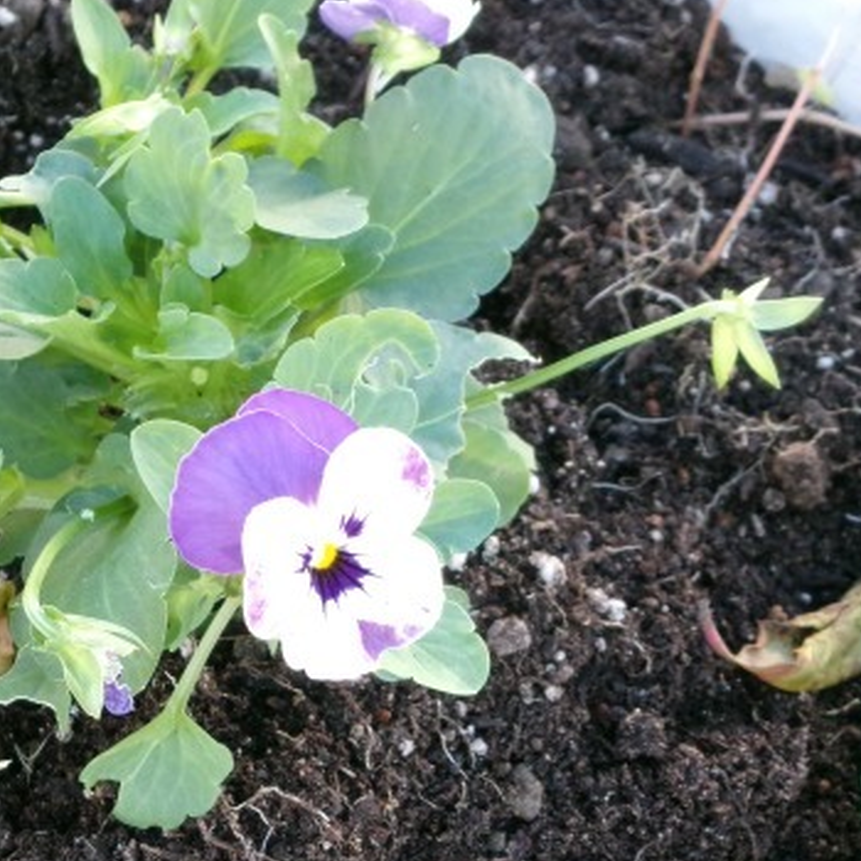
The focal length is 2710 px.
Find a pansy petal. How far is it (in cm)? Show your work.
Position in the image: (296, 596)
Opposite edges: (259, 507), (333, 677)
Apparent span = √((333 - 259)² + (677 - 507)²) = 185 px
True span ≈ 2.6 cm
Distance = focal length · true span / apparent span = 2710 · 2.6 / 185 = 38.1 cm
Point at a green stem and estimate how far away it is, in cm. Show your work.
Position in the image: (594, 355)
Opposite edges: (466, 407), (729, 303)
Apparent span = √((729 - 466)² + (407 - 303)²) = 283 px
True span ≈ 4.7 cm
Distance = focal length · true span / apparent span = 2710 · 4.7 / 283 = 45.0 cm
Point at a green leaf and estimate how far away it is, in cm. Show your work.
Position in the image: (446, 180)
Opposite edges: (412, 308), (480, 57)
Apparent span = √((480 - 412)² + (308 - 57)²) = 260 px
True span ≈ 4.5 cm
Distance = focal length · true span / apparent span = 2710 · 4.5 / 260 = 46.9 cm
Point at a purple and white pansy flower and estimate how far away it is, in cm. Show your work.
Position in the image: (313, 530)
Opposite edges: (227, 421), (407, 643)
Apparent span = √((407 - 227)² + (643 - 421)²) = 286 px
True span ≈ 4.0 cm
Distance = focal length · true span / apparent span = 2710 · 4.0 / 286 = 37.9 cm
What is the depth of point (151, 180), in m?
0.42
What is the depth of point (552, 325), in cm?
53.4
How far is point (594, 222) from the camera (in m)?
0.54
